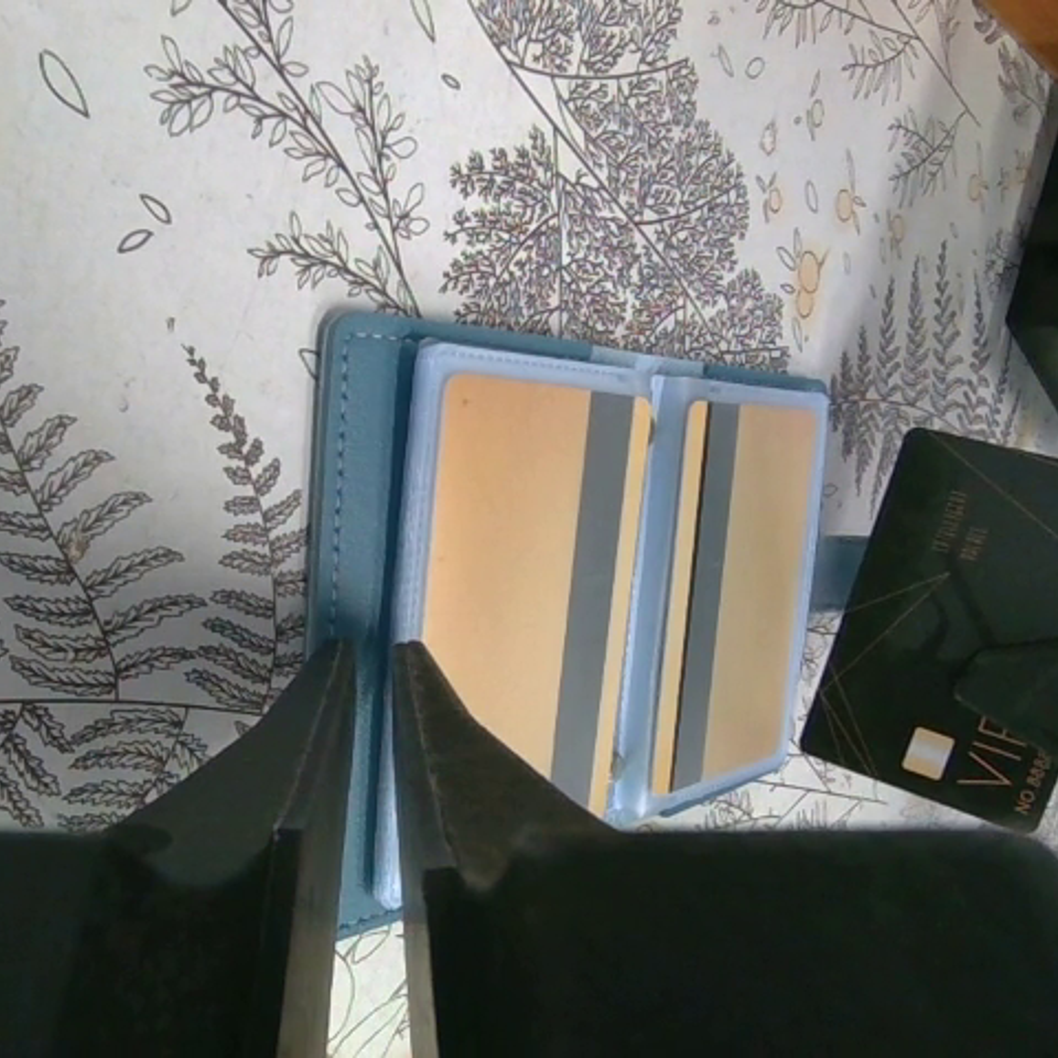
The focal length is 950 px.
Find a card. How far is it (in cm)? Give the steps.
Location: (1017, 530)
Opposite edges: (919, 793), (1041, 458)
Apparent size = √((1041 − 919)² + (793 − 458)²) = 357 px
Actual size ≈ 8.3 cm
Distance from the camera = focal length × actual size / apparent size = 950 × 8.3 / 357 = 22.1 cm
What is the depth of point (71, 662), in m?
0.13
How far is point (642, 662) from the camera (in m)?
0.19
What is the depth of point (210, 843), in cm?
7.3
